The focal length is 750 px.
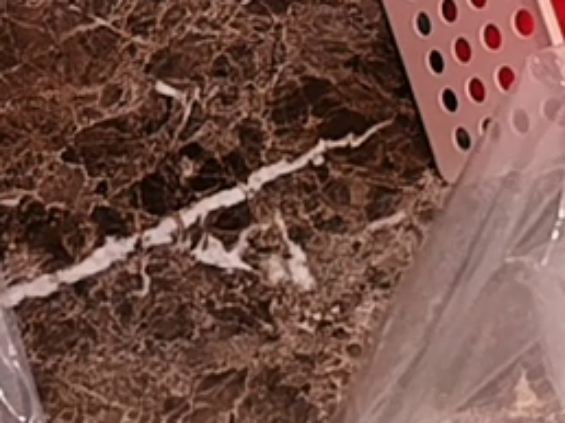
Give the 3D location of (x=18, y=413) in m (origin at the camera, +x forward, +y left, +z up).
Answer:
(0.203, 0.077, -0.057)

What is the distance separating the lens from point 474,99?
0.840 ft

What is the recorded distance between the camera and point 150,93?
0.237 metres

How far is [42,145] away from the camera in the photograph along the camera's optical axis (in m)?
0.219

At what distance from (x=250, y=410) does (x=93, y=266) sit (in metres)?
0.068

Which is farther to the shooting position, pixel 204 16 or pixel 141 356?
pixel 204 16

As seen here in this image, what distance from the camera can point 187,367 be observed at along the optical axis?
0.755 ft

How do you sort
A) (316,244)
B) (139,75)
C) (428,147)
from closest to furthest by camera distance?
(139,75), (316,244), (428,147)

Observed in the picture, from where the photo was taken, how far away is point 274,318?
0.246m

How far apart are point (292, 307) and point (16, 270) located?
91 mm

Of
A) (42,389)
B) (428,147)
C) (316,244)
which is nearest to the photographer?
(42,389)

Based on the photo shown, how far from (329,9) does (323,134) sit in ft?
0.161

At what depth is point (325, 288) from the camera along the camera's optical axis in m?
0.257

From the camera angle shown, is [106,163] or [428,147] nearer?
[106,163]

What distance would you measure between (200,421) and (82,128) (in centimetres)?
9.7

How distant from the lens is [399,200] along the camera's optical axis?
0.908 ft

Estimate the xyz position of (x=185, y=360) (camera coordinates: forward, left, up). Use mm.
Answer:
(230, 31, -46)

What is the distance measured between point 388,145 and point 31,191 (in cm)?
13.2

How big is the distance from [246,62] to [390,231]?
8.0 cm

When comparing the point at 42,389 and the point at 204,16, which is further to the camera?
the point at 204,16

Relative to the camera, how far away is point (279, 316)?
247 mm

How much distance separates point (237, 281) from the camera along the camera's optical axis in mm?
242

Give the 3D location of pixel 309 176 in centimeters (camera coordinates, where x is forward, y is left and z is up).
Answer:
(26.0, -0.9, 1.2)
